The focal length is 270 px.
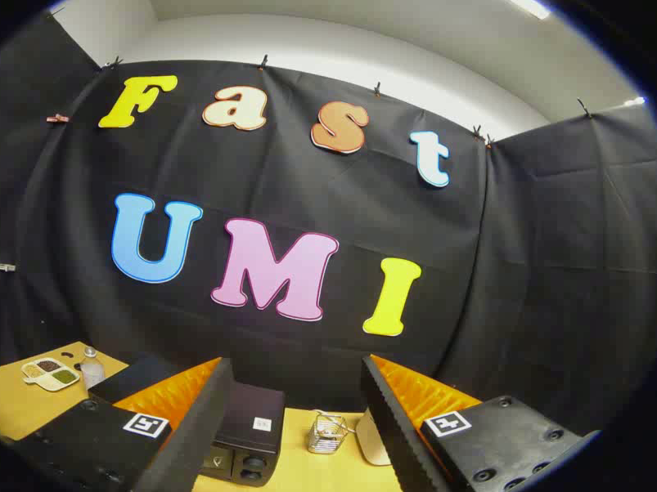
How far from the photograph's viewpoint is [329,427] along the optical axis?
50.7 cm

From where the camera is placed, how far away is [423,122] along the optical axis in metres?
1.04

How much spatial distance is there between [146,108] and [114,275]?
2.431 ft

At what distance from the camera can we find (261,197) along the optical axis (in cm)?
80.8

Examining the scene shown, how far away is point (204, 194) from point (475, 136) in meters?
1.30

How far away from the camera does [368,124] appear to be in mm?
943

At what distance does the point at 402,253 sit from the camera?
90.4 cm

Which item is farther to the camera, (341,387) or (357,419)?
(341,387)

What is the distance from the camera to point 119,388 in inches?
11.78

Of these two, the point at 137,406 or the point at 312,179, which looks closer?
the point at 137,406

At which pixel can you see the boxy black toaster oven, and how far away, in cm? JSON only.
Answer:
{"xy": [249, 437], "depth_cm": 30.0}

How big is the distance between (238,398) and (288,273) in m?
0.46

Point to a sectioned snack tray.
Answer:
(50, 372)

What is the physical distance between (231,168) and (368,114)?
0.60m

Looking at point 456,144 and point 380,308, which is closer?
point 380,308

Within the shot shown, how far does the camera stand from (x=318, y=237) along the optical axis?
83.4 centimetres

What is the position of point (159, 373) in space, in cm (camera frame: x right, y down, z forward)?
(-34.0, 30.7, 41.2)

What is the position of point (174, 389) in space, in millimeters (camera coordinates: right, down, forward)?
(-66, 74, 88)

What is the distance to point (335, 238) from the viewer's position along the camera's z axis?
2.792ft

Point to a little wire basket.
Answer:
(329,433)
